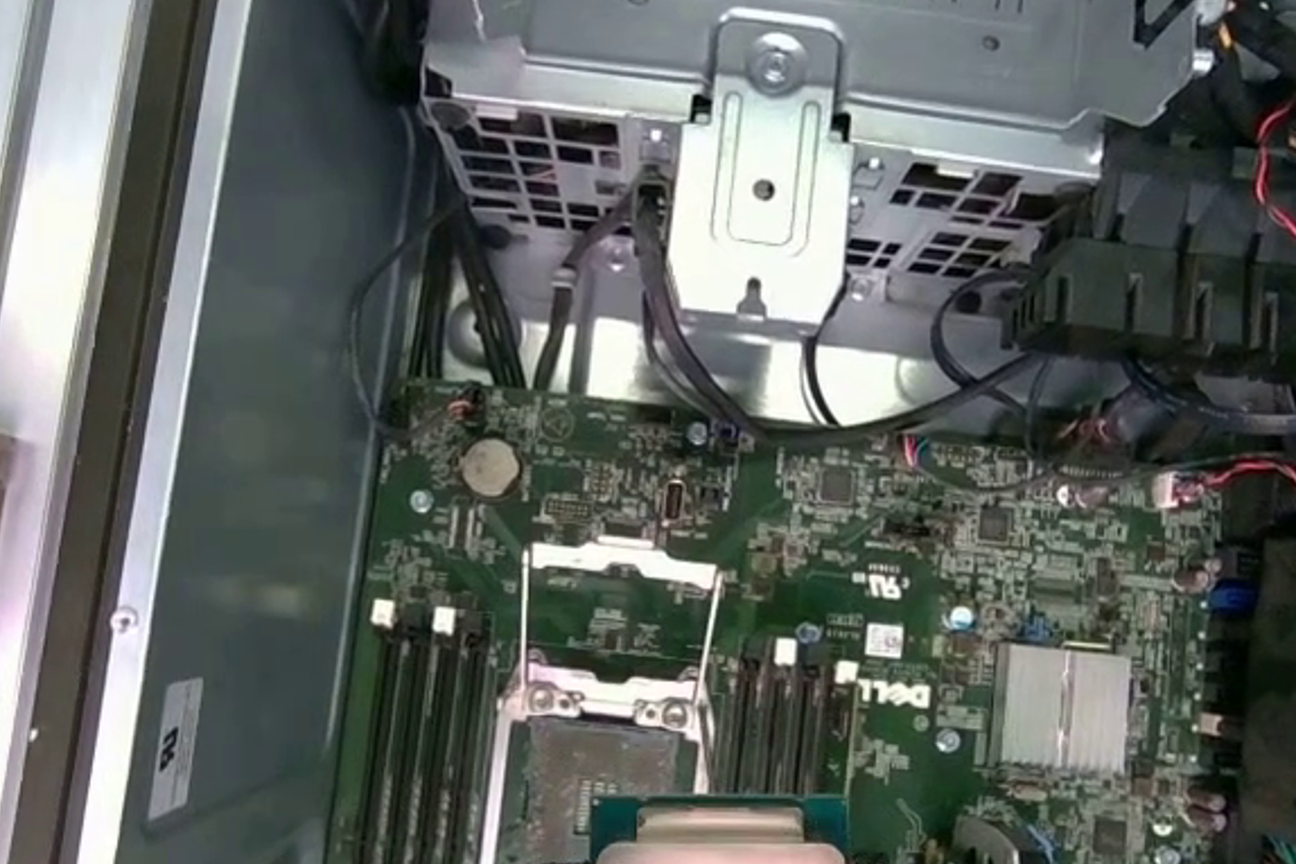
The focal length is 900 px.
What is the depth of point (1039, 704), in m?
0.308
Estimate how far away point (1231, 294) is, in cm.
25.4
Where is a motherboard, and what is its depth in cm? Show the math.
Location: (624, 596)
Endpoints: (348, 685), (1204, 702)
Size in pixels = √((1204 − 348)² + (702 − 685)²) = 856 px
True size ≈ 30.4 cm
Distance = focal length × true size / size in pixels = 900 × 30.4 / 856 = 32.0 cm
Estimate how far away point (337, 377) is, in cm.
27.4
